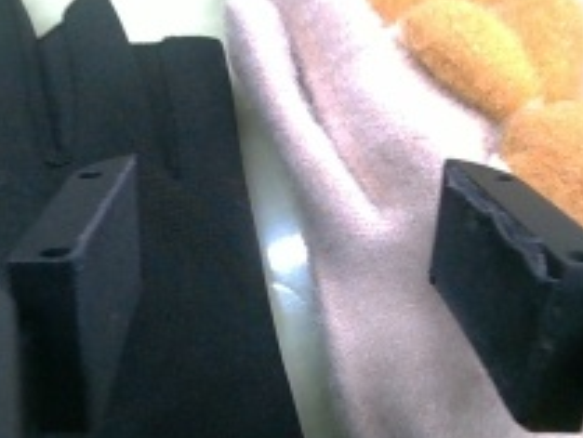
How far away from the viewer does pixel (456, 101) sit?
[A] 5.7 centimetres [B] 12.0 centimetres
[B] 12.0 centimetres

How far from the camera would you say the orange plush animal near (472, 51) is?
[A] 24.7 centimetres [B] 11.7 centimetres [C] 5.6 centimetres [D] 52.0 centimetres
[B] 11.7 centimetres

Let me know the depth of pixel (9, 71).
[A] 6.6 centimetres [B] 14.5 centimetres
[B] 14.5 centimetres

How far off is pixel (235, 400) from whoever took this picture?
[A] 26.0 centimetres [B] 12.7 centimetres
[B] 12.7 centimetres

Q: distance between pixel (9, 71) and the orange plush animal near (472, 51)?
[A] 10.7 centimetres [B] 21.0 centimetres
[A] 10.7 centimetres

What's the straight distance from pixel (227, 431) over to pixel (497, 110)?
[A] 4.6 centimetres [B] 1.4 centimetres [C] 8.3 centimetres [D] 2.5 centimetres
[C] 8.3 centimetres

